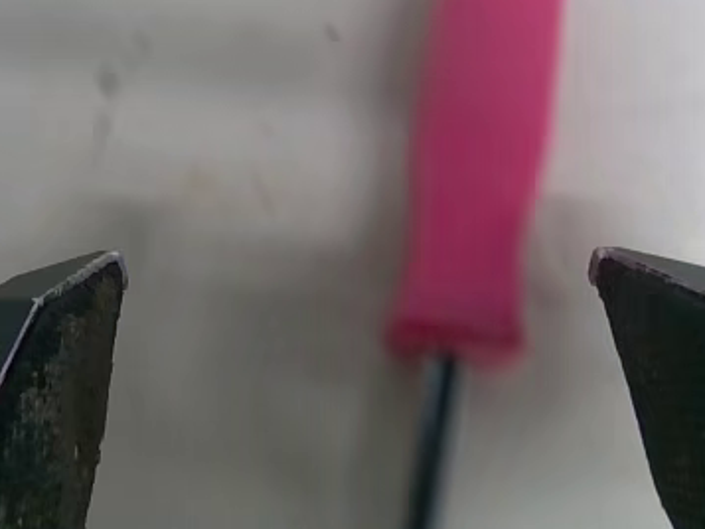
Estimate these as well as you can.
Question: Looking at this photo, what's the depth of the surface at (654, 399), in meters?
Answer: 0.087 meters

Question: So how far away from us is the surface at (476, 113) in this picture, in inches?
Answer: 4.7 inches

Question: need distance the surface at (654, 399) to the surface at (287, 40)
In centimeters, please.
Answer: 8.0 centimeters

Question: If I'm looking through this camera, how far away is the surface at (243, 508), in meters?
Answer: 0.102 meters

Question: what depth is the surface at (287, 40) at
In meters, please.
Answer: 0.129 meters

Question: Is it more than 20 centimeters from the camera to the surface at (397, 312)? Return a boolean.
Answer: false

